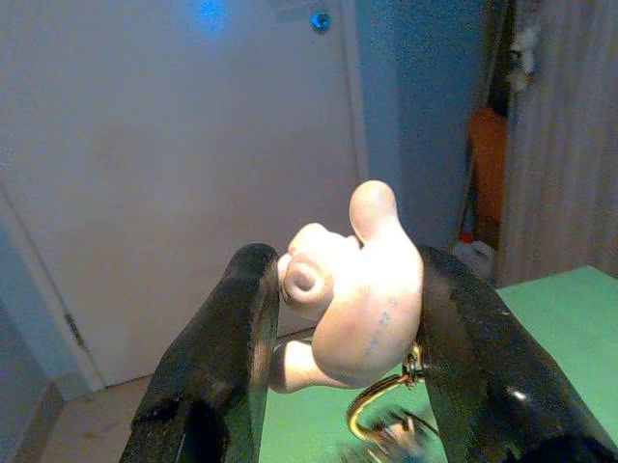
the spot at (x=133, y=137) vs the spot at (x=192, y=356) closest - the spot at (x=192, y=356)
line length the spot at (x=491, y=330) to the spot at (x=324, y=321) - 3.3 centimeters
closer: the spot at (x=570, y=225) or the spot at (x=491, y=330) - the spot at (x=491, y=330)
greater camera distance (the spot at (x=324, y=321), the spot at (x=358, y=161)) - the spot at (x=358, y=161)
the spot at (x=17, y=201) camera depth - 85.2 centimeters
